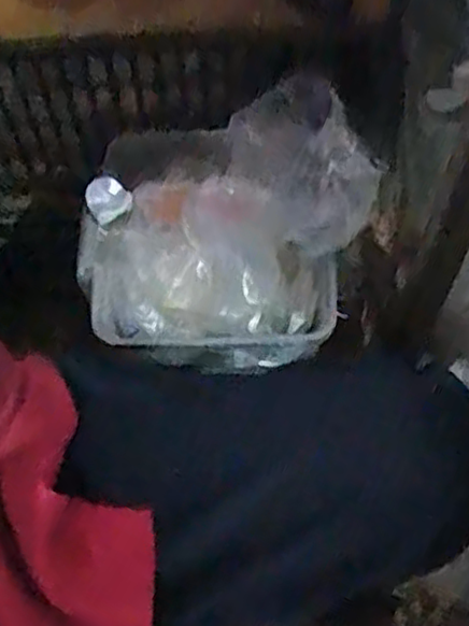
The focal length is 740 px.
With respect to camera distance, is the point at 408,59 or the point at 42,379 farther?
the point at 408,59

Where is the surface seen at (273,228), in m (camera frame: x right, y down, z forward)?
(0.036, -0.077, 0.695)

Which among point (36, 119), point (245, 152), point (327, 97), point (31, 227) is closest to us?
point (327, 97)

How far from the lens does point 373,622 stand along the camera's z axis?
809 millimetres

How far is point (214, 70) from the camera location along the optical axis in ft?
2.28

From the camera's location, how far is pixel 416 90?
0.78 metres

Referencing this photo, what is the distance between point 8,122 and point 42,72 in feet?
0.24

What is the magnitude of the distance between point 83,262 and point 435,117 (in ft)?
1.27

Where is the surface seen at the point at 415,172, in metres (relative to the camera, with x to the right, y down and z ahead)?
(0.202, -0.155, 0.841)

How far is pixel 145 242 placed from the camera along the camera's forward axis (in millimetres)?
717

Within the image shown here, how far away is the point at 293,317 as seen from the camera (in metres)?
0.67

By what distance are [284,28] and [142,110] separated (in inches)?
6.88

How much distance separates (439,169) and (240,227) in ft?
0.85

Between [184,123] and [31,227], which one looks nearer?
[184,123]

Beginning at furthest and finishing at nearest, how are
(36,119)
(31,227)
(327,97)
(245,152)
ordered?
(31,227), (36,119), (245,152), (327,97)

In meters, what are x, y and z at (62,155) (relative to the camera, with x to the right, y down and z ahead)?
(-0.183, -0.166, 0.811)

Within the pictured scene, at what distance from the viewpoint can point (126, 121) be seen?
76.5 cm

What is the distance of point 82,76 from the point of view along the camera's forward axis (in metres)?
0.74

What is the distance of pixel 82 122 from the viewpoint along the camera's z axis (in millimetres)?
779

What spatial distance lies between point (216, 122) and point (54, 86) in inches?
6.60

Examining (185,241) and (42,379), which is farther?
(185,241)

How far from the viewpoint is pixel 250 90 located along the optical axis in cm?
68.2

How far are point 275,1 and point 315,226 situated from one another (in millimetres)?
192
